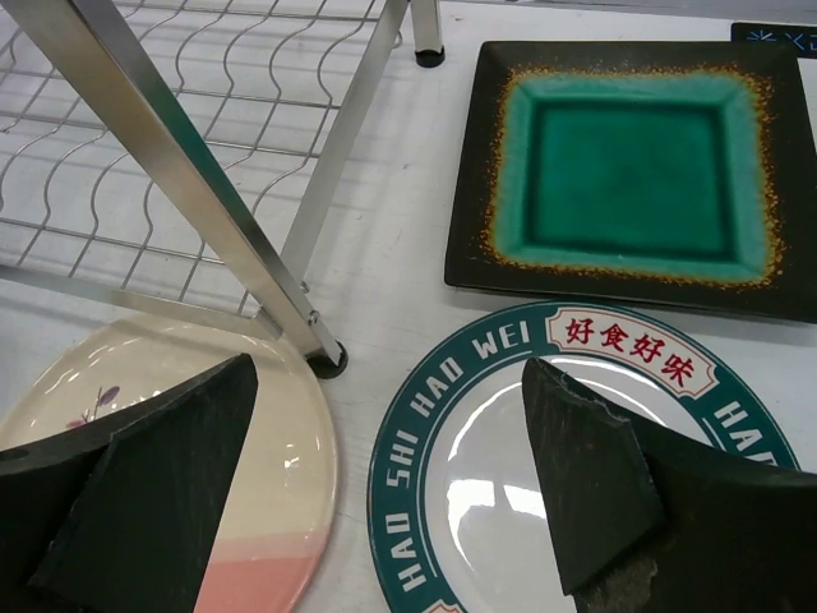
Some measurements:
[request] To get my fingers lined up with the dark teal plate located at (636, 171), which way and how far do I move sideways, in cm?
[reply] right 14.9
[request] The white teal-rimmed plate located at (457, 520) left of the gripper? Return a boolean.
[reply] false
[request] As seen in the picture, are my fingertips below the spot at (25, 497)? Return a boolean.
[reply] false
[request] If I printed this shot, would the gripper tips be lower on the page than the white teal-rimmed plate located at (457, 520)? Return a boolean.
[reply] false
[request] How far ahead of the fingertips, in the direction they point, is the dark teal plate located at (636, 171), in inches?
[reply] 7.4
